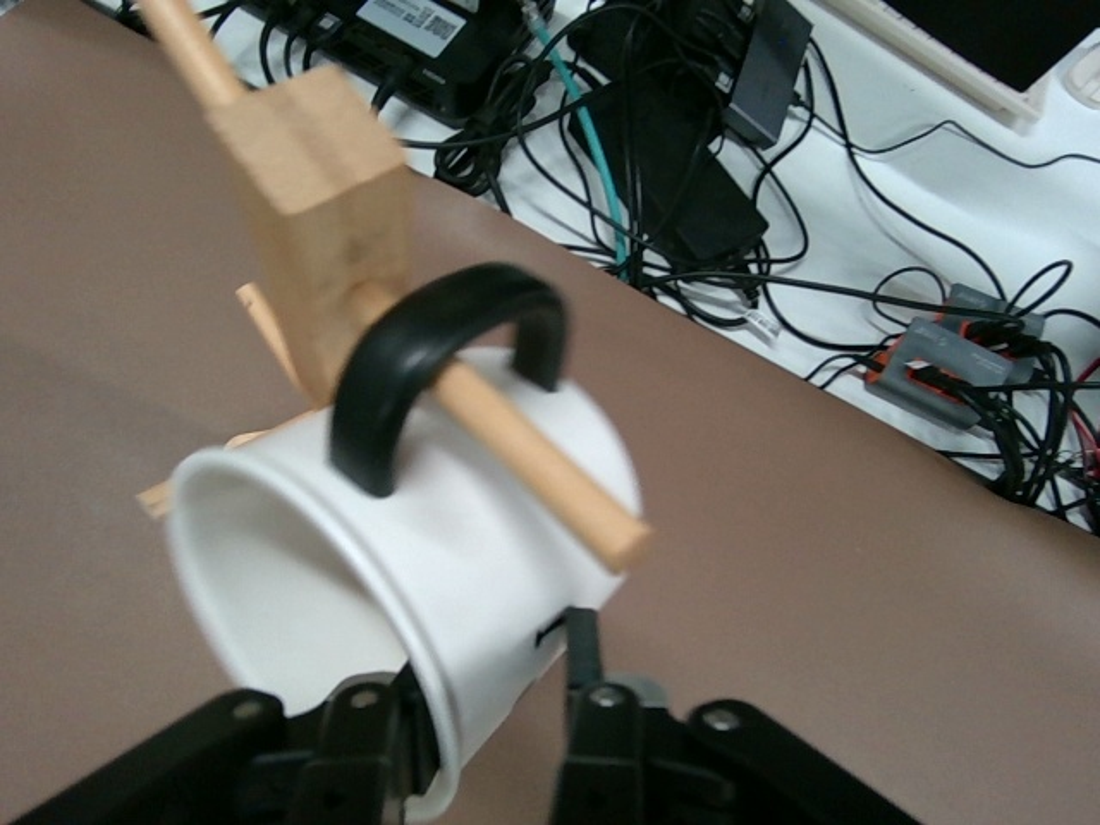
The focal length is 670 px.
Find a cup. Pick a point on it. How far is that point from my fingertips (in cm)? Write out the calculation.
Where the fingertips would meet: at (513, 671), depth: about 16.4 cm
Cup: at (318, 583), depth: about 19.4 cm
Forward = object depth - fingertip depth = 19.4 - 16.4 = 3.0 cm
Right of the fingertips: about -5.9 cm
Down from the fingertips: about -1.4 cm
Total distance = sqrt(forward^2 + right^2 + down^2) = sqrt(3.0^2 + (-5.9)^2 + (-1.4)^2) = 6.8 cm
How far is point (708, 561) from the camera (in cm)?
46.8
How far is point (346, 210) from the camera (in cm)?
11.1
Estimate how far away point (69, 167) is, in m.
0.464
